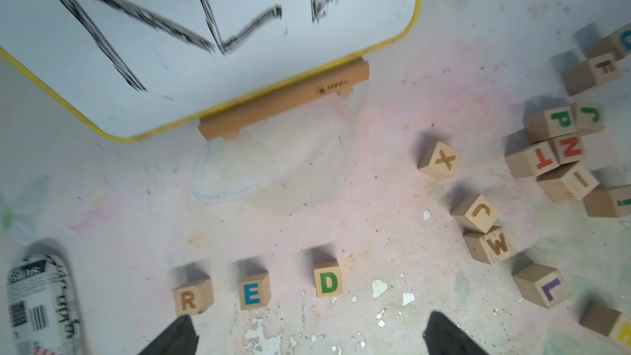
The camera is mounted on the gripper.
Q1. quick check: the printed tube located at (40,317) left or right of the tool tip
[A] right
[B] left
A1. [B] left

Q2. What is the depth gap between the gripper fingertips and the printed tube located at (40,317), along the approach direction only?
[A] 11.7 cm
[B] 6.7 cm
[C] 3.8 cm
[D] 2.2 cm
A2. [A] 11.7 cm

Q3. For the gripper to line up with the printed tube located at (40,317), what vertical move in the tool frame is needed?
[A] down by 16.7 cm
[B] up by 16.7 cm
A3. [A] down by 16.7 cm

